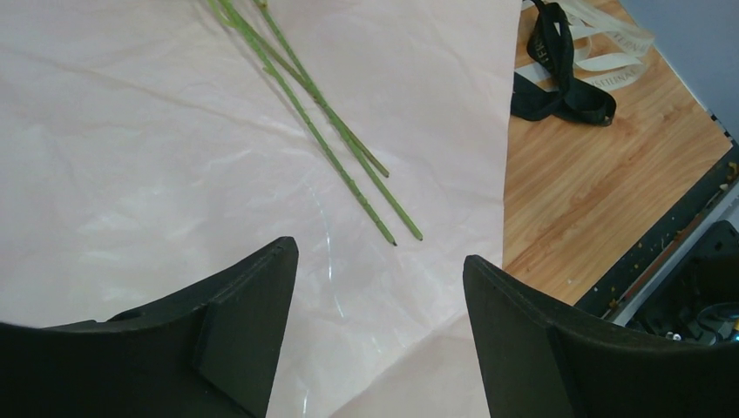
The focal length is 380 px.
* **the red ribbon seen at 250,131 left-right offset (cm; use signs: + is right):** no red ribbon in view
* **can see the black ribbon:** yes
